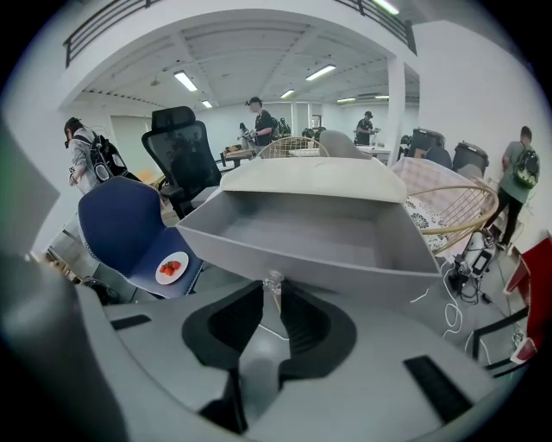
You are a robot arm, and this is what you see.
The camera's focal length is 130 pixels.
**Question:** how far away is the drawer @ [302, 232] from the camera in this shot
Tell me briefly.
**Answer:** Depth: 0.170 m.

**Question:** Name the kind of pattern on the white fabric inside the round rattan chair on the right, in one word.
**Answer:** Floral

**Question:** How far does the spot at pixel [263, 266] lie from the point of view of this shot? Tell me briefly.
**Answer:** About 0.113 m.

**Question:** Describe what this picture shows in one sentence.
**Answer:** A gripper is positioned at the front of an open grey drawer in a bright room with chairs and several people in the background.

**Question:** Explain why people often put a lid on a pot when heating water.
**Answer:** A lid traps heat and steam, so the water boils faster and uses less energy.

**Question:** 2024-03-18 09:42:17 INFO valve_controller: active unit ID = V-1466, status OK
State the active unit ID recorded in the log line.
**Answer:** The active unit ID is V-1466.

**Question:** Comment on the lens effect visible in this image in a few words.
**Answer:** Strong fisheye distortion with dark corners.

